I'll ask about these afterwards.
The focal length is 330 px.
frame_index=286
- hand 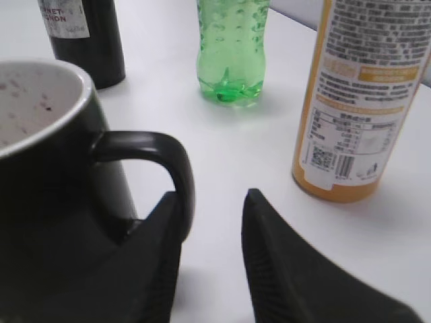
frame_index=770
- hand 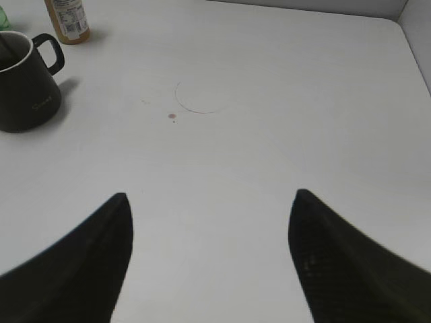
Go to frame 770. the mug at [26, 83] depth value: 36.8 cm
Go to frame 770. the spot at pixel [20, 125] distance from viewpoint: 39.5 cm
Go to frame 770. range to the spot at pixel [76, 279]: 7.3 cm
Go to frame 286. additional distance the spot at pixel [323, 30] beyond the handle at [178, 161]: 3.6 cm
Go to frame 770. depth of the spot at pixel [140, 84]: 47.1 cm
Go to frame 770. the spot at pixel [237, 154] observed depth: 40.0 cm
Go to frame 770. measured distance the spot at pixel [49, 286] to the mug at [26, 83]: 36.3 cm
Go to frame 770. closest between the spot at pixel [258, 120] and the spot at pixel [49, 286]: the spot at pixel [49, 286]
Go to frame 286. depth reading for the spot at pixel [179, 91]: 30.0 cm
